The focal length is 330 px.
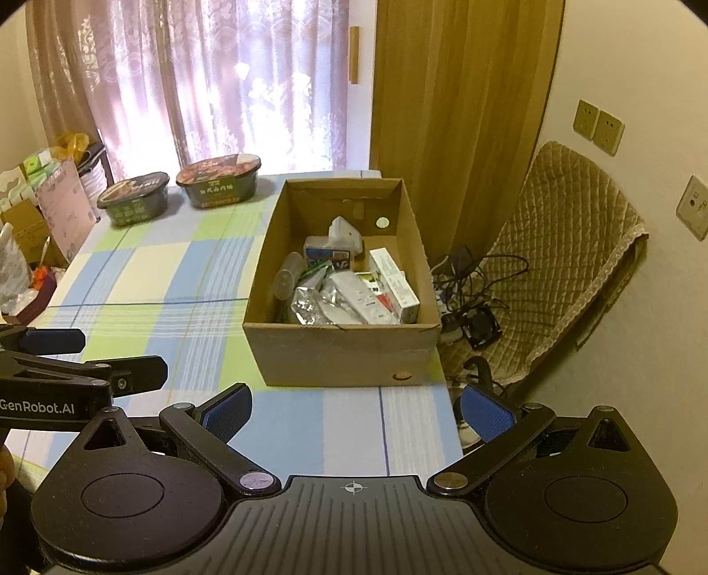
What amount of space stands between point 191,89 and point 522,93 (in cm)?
144.4

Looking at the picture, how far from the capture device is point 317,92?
1.348m

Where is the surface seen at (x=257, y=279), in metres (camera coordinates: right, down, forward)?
(-0.115, -0.033, 0.390)

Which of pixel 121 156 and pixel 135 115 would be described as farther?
pixel 121 156

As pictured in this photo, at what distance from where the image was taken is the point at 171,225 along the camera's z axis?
0.681 meters

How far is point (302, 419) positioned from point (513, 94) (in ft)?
3.001

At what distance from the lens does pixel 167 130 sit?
1.324 meters

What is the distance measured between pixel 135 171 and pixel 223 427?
198.6cm

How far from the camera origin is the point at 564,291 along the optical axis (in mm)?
650

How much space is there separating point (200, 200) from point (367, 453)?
2.135 ft

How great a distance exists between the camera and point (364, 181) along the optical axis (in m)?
0.551

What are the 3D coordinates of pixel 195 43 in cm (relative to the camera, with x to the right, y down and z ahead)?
(-73.1, -122.6, 104.1)

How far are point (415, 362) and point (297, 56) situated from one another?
4.949 ft

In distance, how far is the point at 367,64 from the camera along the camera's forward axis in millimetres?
722

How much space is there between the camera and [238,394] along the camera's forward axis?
0.371 feet

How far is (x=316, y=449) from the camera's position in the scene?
37.2cm

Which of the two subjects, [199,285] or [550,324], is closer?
[199,285]

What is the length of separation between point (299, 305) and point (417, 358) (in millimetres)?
168

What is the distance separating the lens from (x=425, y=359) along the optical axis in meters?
0.381

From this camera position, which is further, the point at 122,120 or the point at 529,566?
the point at 122,120

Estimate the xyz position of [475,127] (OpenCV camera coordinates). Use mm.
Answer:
(333, -486, 760)

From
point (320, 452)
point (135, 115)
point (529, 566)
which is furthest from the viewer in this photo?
point (135, 115)

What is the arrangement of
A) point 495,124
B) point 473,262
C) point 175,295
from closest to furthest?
point 175,295 < point 495,124 < point 473,262
